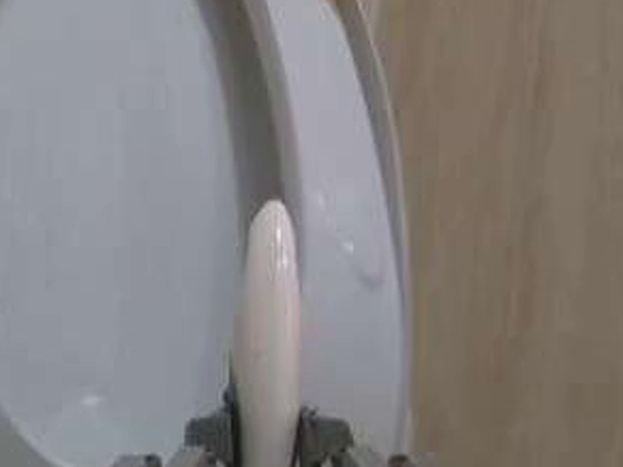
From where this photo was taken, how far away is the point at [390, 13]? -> 96.4 cm.
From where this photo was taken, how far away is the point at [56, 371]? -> 36.0 cm.
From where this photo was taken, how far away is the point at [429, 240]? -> 83.1 cm.
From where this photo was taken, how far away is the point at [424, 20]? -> 92.0 cm.
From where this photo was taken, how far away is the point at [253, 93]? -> 44.7 cm.
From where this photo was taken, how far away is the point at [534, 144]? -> 76.6 cm.
